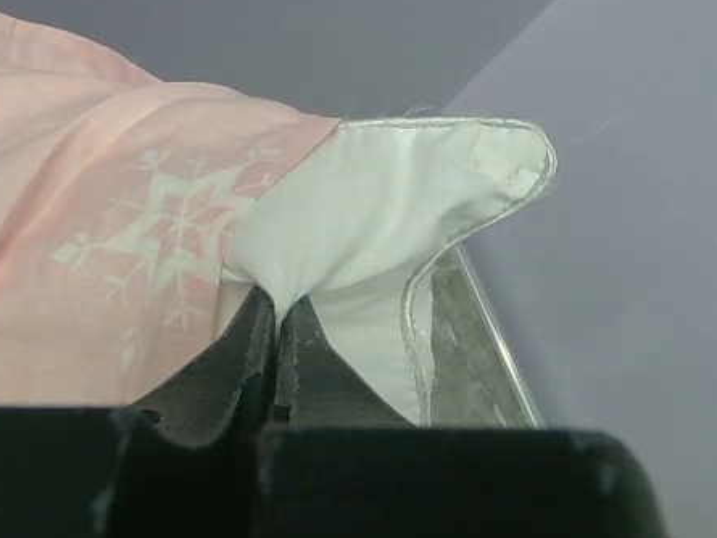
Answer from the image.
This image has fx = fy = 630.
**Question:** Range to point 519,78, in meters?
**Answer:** 0.787 meters.

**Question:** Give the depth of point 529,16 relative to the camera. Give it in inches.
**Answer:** 29.3 inches.

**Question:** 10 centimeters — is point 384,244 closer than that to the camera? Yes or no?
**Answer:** No.

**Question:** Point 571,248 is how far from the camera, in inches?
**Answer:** 30.3 inches.

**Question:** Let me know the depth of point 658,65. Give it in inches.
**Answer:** 26.0 inches.

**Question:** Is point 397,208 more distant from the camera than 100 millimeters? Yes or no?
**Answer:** Yes.

